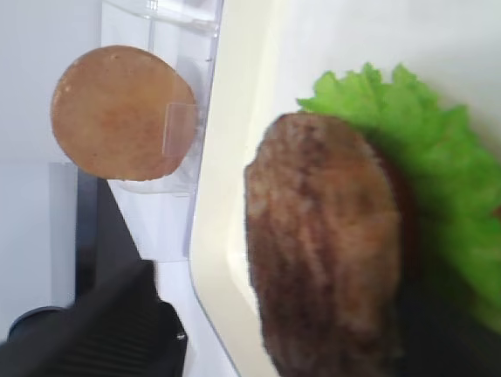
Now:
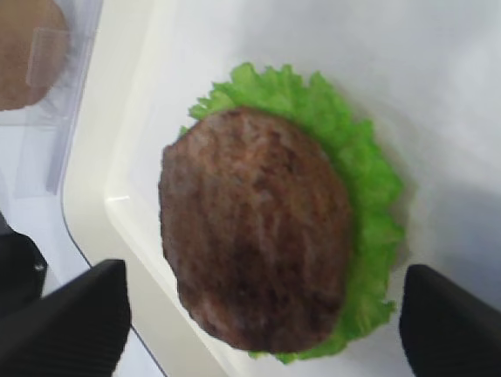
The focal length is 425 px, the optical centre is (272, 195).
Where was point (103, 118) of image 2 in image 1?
[218, 175]
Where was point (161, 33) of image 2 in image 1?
[264, 85]
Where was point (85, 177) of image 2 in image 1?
[206, 234]
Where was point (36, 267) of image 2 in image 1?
[178, 336]
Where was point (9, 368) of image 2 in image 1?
on the gripper
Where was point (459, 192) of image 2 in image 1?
out of view
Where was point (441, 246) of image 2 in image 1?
out of view
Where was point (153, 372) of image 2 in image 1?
out of view
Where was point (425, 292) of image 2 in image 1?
on the gripper
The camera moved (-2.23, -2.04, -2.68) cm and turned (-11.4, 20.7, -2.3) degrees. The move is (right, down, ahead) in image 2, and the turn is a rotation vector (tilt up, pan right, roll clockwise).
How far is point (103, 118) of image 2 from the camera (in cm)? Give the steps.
Match in image 1: (218, 175)
Lens distortion: small
Without the rotation = (218, 175) rotated by (11.4, -20.7, 2.3) degrees = (44, 73)
Disparity in x = 44 - 103 = -59 px
Pixels from centre = 44 - 272 = -228 px
Depth = (focal length * move right - pixels from centre * move ahead) / disparity = (425 * (-2.23) - (-228) * (-2.68)) / (-59) = (-947.75 - 611.04) / (-59) = -1558.79 / (-59) = 26.4 cm
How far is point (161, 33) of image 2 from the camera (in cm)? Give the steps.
Match in image 1: (264, 85)
Lens distortion: small
Without the rotation = (264, 85) rotated by (11.4, -20.7, 2.3) degrees = (102, -29)
Disparity in y = -29 - 33 = -62 px
Pixels from centre = -29 - 195 = -224 px
Depth = (focal length * move down - pixels from centre * move ahead) / disparity = (425 * (-2.04) - (-224) * (-2.68)) / (-62) = (-867 - 600.32) / (-62) = -1467.32 / (-62) = 23.7 cm
